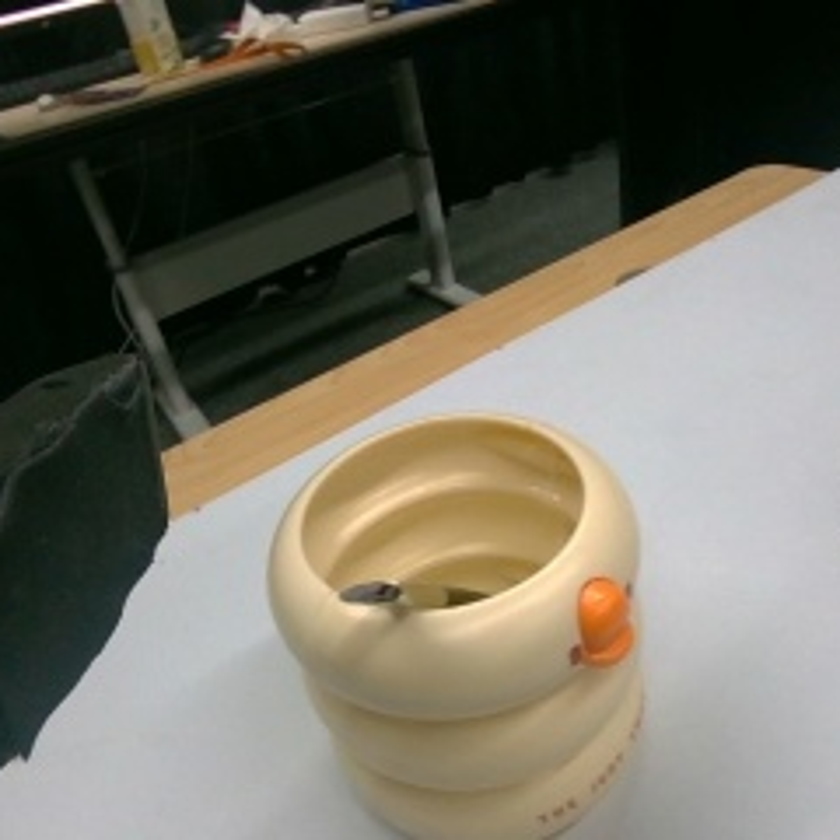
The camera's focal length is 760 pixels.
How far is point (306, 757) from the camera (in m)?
0.262
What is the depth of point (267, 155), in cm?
190.6
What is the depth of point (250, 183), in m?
1.901
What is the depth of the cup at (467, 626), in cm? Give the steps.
True span: about 8.9 cm
Edges: (283, 632), (636, 622)
Apparent span = sqrt((636 - 283)^2 + (632 - 622)^2) = 353 px
Distance from the camera = focal length * true span / apparent span = 760 * 8.9 / 353 = 19.2 cm
